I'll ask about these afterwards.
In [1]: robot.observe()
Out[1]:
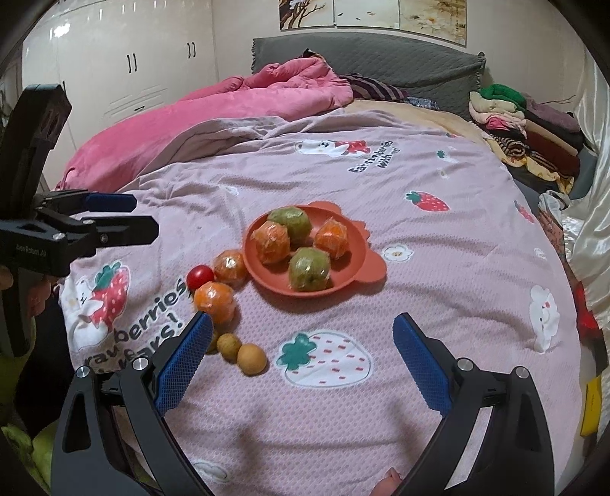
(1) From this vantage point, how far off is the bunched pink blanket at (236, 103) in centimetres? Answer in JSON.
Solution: {"value_cm": 56.0}
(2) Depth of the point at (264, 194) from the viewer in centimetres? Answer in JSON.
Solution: {"value_cm": 35.0}
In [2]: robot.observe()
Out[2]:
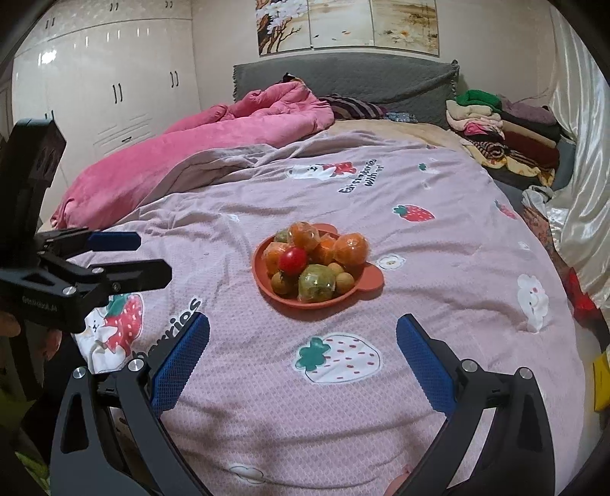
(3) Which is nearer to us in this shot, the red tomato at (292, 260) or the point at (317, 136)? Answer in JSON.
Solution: {"value": "red tomato at (292, 260)"}
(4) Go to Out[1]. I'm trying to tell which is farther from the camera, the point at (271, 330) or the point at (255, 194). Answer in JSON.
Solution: {"value": "point at (255, 194)"}
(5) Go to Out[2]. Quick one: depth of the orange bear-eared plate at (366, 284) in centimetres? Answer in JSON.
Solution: {"value_cm": 24.0}
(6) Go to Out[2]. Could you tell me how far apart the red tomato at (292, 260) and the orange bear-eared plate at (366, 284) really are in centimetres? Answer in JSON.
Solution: {"value_cm": 8.3}
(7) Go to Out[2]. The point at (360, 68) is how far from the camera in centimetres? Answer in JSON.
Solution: {"value_cm": 150.7}
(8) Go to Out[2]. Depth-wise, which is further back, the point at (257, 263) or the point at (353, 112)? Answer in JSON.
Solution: {"value": "point at (353, 112)"}
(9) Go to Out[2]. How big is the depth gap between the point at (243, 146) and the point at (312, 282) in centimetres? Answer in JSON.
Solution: {"value_cm": 37.9}
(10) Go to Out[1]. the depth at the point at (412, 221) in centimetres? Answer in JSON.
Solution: {"value_cm": 28.7}
